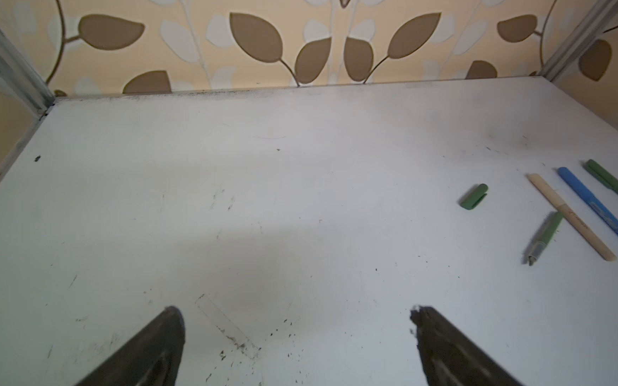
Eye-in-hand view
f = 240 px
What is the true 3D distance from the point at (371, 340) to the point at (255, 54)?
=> Roughly 49.6 centimeters.
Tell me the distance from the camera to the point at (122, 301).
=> 25.3 centimeters from the camera.
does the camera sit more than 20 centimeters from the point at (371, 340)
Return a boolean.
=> true
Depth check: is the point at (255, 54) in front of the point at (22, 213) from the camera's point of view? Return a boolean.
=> false
